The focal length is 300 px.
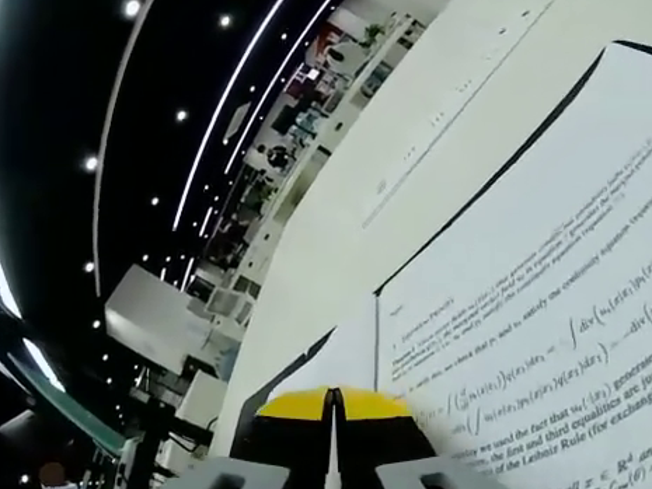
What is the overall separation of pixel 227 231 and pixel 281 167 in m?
1.499

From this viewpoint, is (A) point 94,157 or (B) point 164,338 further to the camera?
(B) point 164,338

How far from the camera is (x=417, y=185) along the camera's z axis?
0.830 feet

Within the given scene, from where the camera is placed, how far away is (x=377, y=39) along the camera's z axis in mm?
4279

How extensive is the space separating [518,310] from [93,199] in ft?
12.276

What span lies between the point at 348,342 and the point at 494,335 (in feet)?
0.417

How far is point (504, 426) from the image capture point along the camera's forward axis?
0.070m

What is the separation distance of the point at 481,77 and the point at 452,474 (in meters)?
0.312

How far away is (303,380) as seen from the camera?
0.810 ft

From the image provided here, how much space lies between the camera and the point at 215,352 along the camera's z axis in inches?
146.20

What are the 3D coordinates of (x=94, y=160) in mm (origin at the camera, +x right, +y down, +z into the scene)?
(-2339, -891, 2242)

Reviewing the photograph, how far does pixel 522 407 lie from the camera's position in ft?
0.225

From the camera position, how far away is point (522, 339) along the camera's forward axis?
0.084 meters

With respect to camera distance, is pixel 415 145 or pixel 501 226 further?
pixel 415 145

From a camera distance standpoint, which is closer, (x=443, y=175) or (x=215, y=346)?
(x=443, y=175)

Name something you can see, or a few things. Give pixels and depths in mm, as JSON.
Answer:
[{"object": "printed page", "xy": [569, 324], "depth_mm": 68}]

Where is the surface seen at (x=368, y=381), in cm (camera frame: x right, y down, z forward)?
(2.5, 8.0, 15.9)

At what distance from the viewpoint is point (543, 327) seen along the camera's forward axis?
7.8cm
